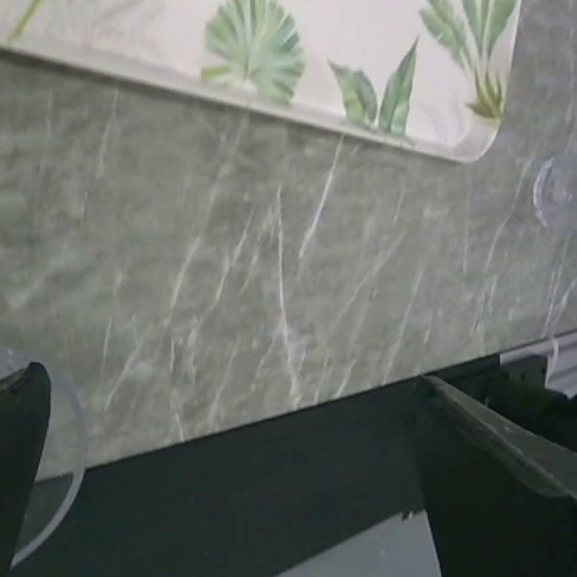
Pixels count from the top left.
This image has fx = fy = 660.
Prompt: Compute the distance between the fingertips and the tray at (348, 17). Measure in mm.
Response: 318 mm.

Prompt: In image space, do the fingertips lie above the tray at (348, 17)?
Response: No.

